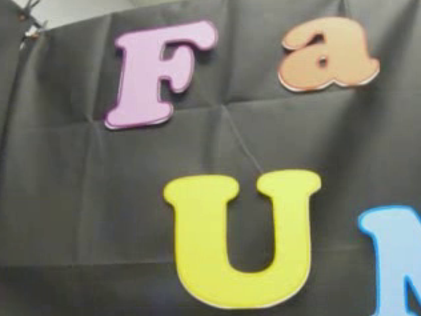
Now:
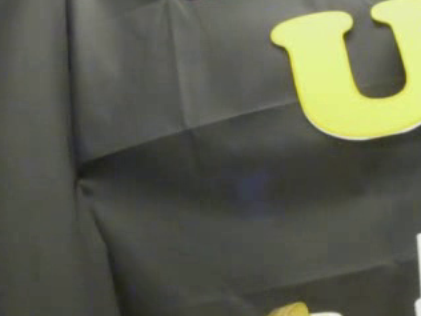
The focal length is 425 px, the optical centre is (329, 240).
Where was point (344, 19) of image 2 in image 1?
[231, 186]
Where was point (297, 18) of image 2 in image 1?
[190, 177]
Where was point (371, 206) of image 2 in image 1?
out of view
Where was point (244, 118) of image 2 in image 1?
[128, 266]
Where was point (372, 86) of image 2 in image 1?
[242, 259]
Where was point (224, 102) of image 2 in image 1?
[113, 246]
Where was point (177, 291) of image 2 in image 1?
out of view
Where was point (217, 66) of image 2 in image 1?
[116, 207]
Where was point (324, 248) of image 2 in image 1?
out of view
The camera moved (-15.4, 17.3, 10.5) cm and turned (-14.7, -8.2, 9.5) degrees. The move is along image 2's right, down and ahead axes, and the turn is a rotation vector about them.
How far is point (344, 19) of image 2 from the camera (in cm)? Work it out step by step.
Same point in image 1: (231, 186)
Lens distortion: too large to triangulate
Estimated depth ≈ 78.8 cm
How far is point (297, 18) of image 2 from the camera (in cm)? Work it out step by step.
Same point in image 1: (190, 177)
Lens distortion: too large to triangulate
Estimated depth ≈ 79.3 cm
